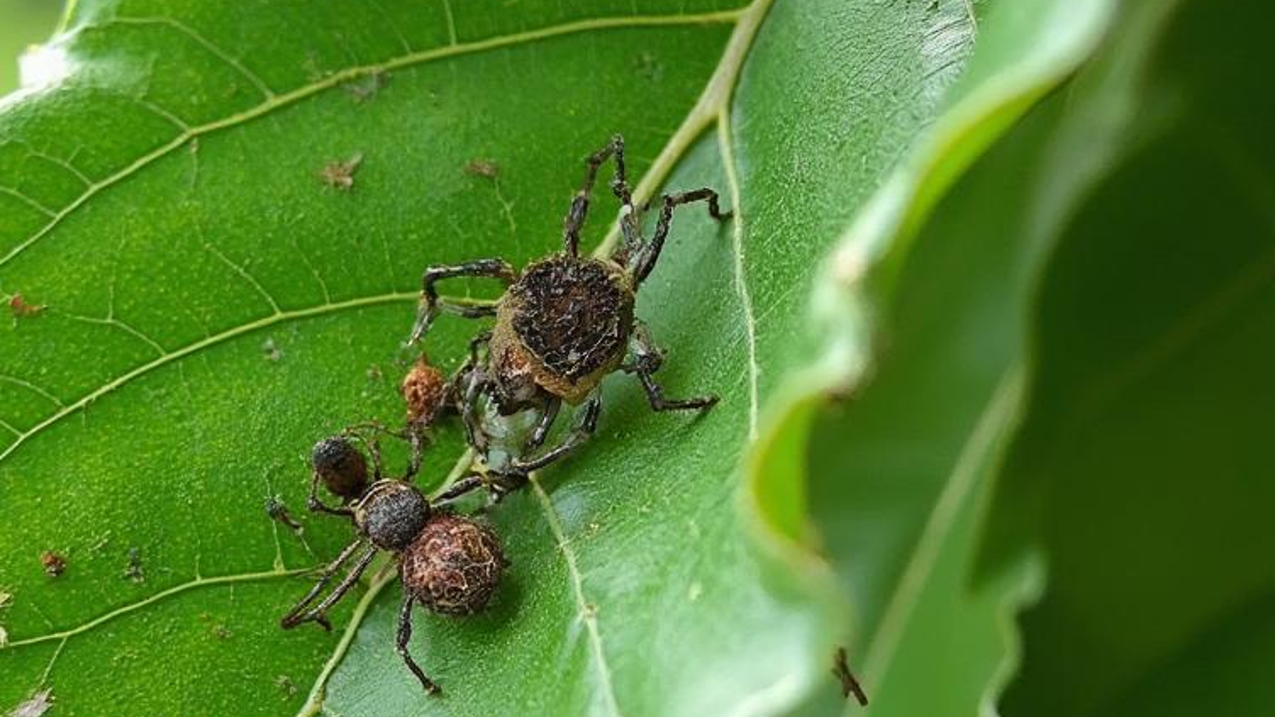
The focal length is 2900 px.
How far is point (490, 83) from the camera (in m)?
0.14
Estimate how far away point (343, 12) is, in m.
0.14
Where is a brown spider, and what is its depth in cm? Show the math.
Location: (562, 329)
Edges: (472, 448), (663, 194)
Span in the image = √((663 − 472)² + (448 − 194)²) = 318 px
True span ≈ 1.5 cm
Depth = focal length × true span / span in the image = 2900 × 1.5 / 318 = 13.7 cm
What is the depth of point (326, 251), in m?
0.14
